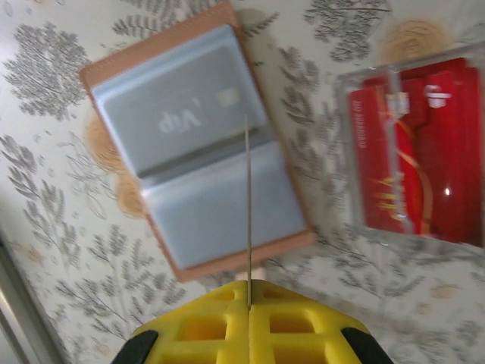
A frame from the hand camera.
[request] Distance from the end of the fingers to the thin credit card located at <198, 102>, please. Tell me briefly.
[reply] approx 0.121 meters
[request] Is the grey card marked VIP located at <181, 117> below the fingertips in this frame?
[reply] No.
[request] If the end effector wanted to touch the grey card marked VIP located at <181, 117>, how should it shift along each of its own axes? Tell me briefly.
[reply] Looks like 0.039 meters left, 0.031 meters up and 0.111 meters forward.
